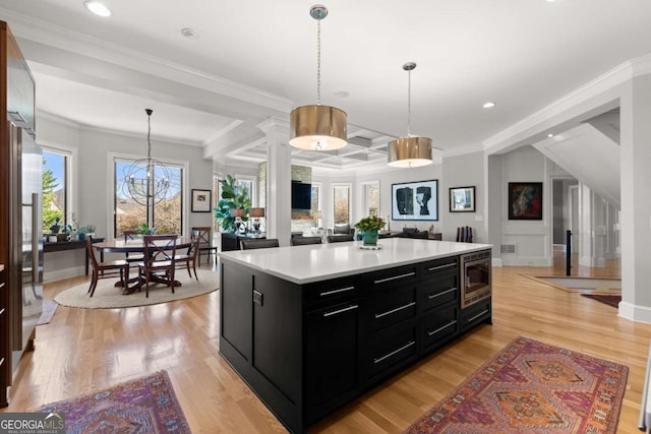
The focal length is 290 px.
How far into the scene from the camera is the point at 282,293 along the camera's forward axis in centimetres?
176

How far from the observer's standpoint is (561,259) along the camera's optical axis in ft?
25.5

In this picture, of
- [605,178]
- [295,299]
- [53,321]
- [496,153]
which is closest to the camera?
[295,299]

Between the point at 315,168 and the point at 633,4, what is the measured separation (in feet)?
27.1

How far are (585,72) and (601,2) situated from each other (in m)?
1.51

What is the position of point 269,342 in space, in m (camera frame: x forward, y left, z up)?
(1.87, 0.36, -0.80)

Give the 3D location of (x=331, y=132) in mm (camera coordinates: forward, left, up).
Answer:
(2246, -43, 650)

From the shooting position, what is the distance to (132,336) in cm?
291

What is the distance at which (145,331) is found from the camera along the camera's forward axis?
10.00 ft

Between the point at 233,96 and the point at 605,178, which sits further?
the point at 605,178

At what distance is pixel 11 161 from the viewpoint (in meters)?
1.93

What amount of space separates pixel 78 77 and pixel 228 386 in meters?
3.57

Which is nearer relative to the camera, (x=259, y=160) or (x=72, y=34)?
(x=72, y=34)

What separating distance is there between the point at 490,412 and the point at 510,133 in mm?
5683

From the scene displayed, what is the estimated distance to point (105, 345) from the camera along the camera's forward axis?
272 centimetres

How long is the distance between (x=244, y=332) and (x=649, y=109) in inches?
191

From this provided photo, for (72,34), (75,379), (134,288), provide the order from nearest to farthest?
1. (75,379)
2. (72,34)
3. (134,288)

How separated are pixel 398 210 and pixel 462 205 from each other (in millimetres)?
2388

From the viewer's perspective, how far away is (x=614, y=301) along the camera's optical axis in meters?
4.09

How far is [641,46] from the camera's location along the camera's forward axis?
305cm

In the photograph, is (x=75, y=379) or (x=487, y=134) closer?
(x=75, y=379)

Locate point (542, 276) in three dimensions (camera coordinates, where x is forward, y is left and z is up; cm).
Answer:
(566, -421, -116)

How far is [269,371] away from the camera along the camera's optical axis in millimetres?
1877
